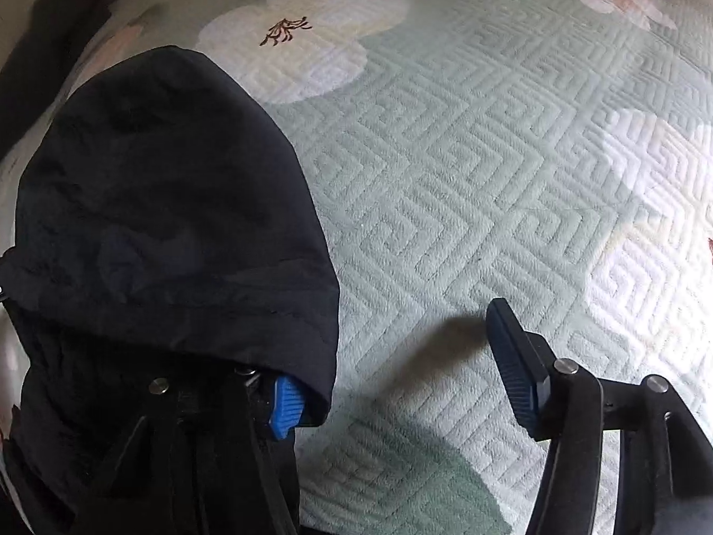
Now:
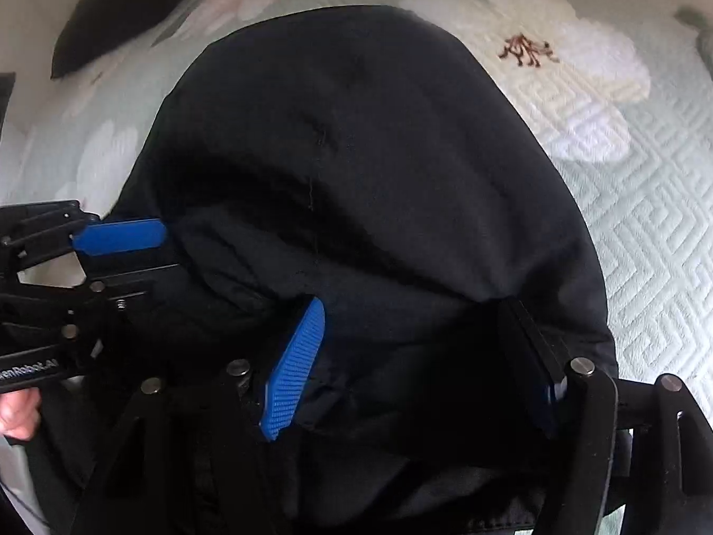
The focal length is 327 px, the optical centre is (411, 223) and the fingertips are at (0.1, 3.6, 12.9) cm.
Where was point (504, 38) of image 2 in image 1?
[267, 29]
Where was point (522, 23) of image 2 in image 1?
[287, 9]
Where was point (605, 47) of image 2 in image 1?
out of view
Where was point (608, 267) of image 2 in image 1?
[331, 172]
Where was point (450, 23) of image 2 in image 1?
[230, 33]
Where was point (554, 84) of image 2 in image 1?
[301, 47]
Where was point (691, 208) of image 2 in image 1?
[440, 97]
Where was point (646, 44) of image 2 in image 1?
out of view
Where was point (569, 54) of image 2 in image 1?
[323, 18]
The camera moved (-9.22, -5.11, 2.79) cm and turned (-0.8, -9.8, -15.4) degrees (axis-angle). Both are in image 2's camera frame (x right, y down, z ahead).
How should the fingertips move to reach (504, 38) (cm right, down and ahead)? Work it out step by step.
Match in image 1: (267, 29)
Lens distortion: too large to triangulate
Estimated depth ≈ 18.4 cm
Right of the camera ≈ 6.1 cm
Down from the camera ≈ -12.1 cm
From the fingertips = (right, down, depth) − fingertips = (6.1, -12.1, 18.4) − (0.1, 3.6, 12.9) = (6.0, -15.7, 5.5) cm
Between the fingers? no
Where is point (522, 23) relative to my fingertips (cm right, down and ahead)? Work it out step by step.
Match in image 1: (287, 9)
Lens distortion: too large to triangulate
Estimated depth ≈ 19.0 cm
Right of the camera ≈ 7.9 cm
Down from the camera ≈ -14.1 cm
From the fingertips = (right, down, depth) − fingertips = (7.9, -14.1, 19.0) − (0.1, 3.6, 12.9) = (7.8, -17.7, 6.1) cm
Between the fingers? no
